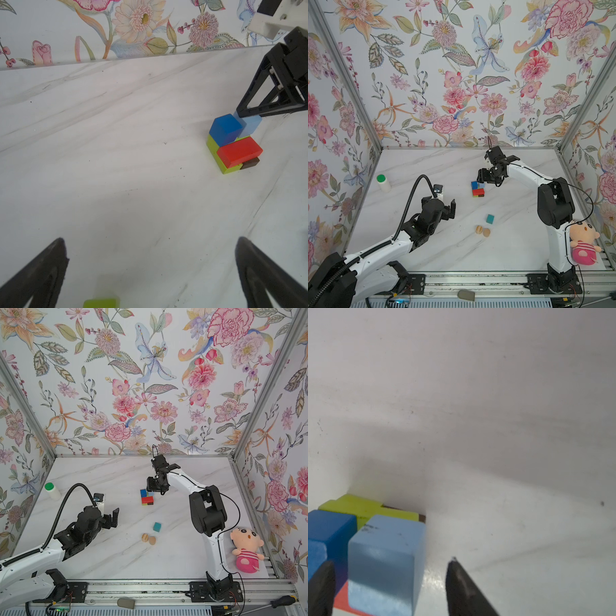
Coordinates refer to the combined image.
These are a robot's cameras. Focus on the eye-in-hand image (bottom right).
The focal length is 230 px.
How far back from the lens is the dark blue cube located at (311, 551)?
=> About 9.1cm from the camera.
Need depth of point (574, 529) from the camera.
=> I'd estimate 15.0cm.
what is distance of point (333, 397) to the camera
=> Maybe 13.8cm.
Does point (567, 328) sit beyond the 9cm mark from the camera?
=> Yes.
